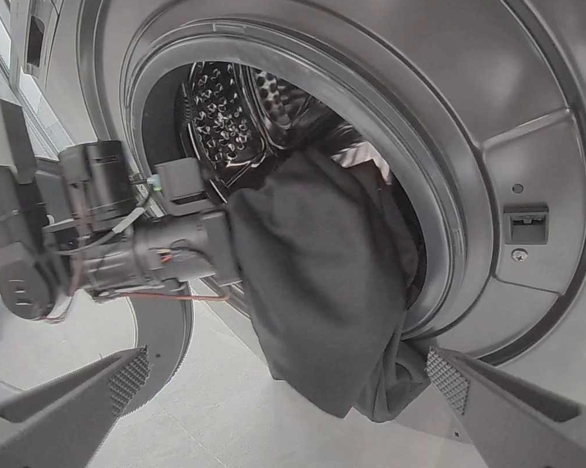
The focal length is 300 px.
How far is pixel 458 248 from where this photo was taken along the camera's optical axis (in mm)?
155

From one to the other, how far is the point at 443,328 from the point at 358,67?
0.664ft

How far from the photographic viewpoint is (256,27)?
0.398 feet

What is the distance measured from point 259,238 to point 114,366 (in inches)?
5.23

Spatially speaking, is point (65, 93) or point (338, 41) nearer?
point (338, 41)

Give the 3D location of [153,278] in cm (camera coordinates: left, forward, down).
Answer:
(11.0, 22.4, 3.7)

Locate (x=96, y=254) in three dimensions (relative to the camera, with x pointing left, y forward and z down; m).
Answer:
(0.155, 0.212, 0.019)

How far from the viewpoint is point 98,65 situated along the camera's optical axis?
8.32 inches

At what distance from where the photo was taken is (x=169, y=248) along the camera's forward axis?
215mm

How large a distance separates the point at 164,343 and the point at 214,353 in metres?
0.401

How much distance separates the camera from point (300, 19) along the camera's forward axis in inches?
4.46

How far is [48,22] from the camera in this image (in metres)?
0.190

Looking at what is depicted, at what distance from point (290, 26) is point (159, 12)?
97mm

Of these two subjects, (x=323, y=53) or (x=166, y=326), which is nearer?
(x=323, y=53)

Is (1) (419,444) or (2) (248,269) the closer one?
(2) (248,269)

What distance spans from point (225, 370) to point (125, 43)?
735 mm

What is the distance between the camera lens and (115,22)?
0.167 metres

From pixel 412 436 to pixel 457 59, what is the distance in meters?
0.550

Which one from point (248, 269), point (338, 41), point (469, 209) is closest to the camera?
point (338, 41)

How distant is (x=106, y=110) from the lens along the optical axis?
26.1 cm

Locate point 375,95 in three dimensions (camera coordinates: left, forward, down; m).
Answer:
(-0.036, 0.118, -0.059)

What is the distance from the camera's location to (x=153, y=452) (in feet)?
1.975

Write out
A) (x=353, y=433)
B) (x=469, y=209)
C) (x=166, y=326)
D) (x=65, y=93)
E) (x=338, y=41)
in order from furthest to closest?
(x=353, y=433), (x=166, y=326), (x=65, y=93), (x=469, y=209), (x=338, y=41)
